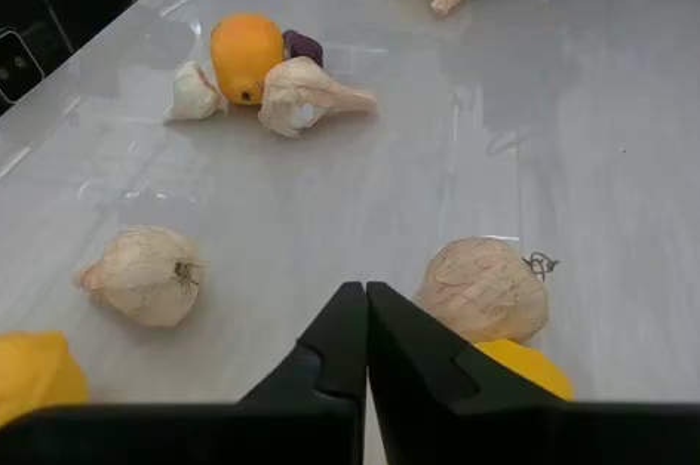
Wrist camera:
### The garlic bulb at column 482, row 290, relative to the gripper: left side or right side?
right

